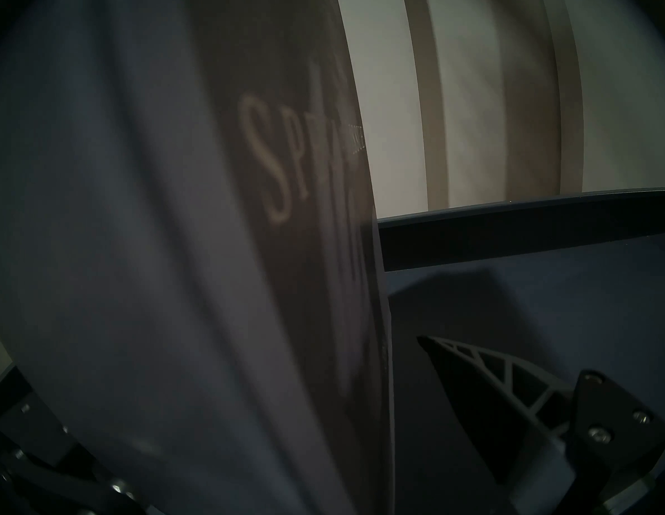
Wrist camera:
Range to the point at (536, 165)?
Answer: 1.3 m
Range to the point at (549, 172)?
Answer: 1.3 m
Range to the point at (464, 174)?
Answer: 1.3 m
Range to the point at (498, 283)?
Answer: 0.2 m
Range to the point at (498, 128)?
Answer: 1.2 m
Range to the point at (414, 128)?
Answer: 1.1 m
